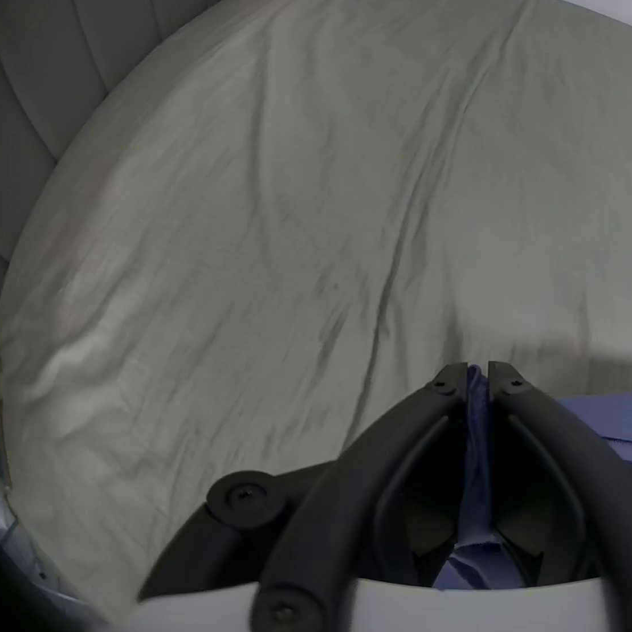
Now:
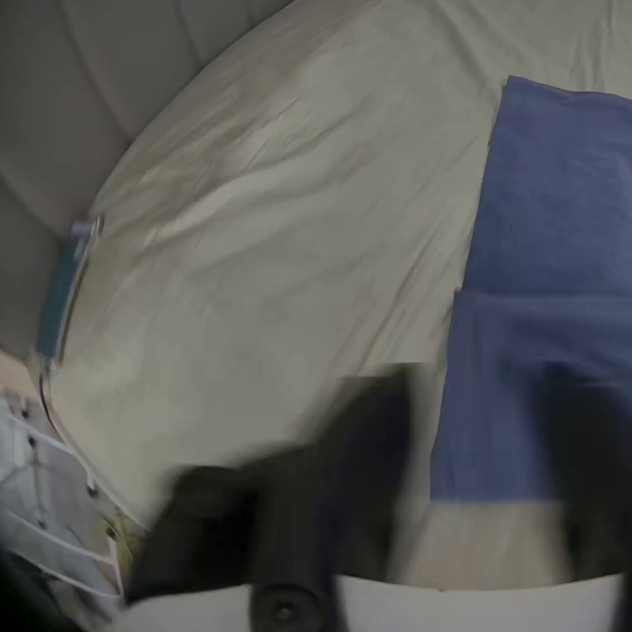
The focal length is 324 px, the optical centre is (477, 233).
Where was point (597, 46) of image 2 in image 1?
[466, 88]
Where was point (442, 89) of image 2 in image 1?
[210, 220]
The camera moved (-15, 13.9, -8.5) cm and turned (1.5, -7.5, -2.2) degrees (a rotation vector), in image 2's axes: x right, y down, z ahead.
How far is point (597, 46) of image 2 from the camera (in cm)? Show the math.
Match in image 1: (466, 88)
Lens distortion: too large to triangulate
Depth ≈ 43.5 cm
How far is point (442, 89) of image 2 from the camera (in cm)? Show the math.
Match in image 1: (210, 220)
Lens distortion: too large to triangulate
Depth ≈ 31.7 cm
